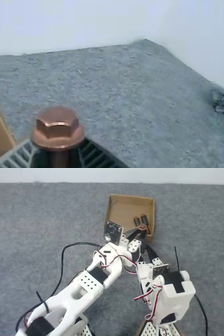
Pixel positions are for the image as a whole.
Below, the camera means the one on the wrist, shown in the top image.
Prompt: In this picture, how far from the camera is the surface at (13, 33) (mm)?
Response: 427mm

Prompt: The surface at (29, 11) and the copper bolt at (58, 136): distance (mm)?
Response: 347mm

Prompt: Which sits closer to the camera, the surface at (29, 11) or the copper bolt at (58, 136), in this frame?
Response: The copper bolt at (58, 136)

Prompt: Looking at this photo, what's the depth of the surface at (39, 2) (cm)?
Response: 42.1cm

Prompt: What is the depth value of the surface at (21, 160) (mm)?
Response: 101mm

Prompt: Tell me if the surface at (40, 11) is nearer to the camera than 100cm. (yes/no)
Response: Yes

